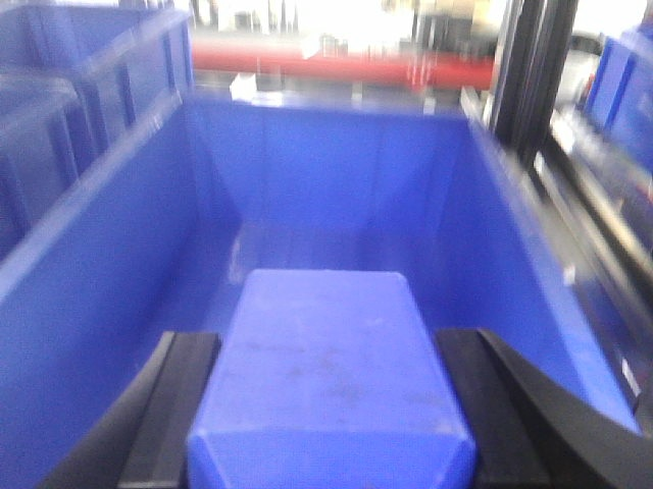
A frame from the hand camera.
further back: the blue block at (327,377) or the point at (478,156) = point at (478,156)
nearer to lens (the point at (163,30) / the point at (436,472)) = point at (436,472)
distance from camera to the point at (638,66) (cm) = 89.7
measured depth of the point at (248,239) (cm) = 62.8
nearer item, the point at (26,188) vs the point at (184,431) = point at (184,431)
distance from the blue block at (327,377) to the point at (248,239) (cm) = 55.4
